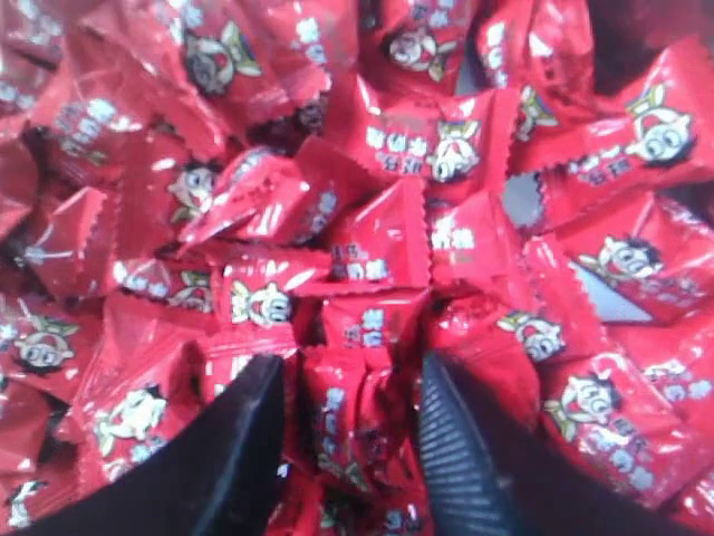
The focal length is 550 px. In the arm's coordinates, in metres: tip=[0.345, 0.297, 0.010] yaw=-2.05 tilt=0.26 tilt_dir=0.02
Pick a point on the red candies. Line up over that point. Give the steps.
Red candies: at (348, 412)
Going straight down, the gripper lands at: (352, 390)
Error right in the picture ≈ 0.000 m
Error up in the picture ≈ -0.001 m
Picture right, in the arm's axes = (cos(yaw), sin(yaw)) = (cos(-2.05), sin(-2.05)) = (-0.461, -0.887)
Picture up, in the arm's axes = (-sin(yaw), cos(yaw)) = (0.887, -0.461)
Move = error right * picture right + error up * picture up = 0.000 * (-0.461, -0.887) + (-0.001) * (0.887, -0.461) = (-0.001, 0.000) m
New position = tip + move = (0.345, 0.297) + (-0.001, 0.000) = (0.344, 0.297) m
Length of the move = sqrt((-0.001)^2 + 0.000^2) = 0.001 m
Lined up before the move (within 0.02 m)? 0.001 < 0.02, so yes
